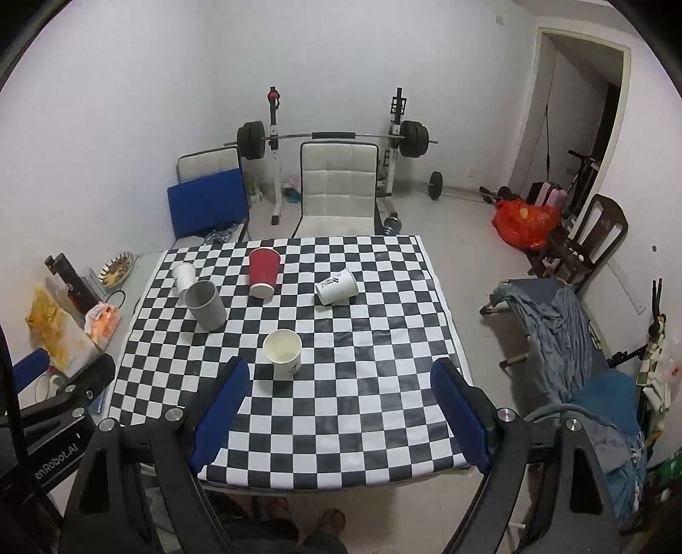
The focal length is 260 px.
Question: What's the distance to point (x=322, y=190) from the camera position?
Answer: Around 1.36 meters

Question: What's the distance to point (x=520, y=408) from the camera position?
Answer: Around 1.11 meters

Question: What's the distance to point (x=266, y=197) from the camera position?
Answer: Around 2.42 meters

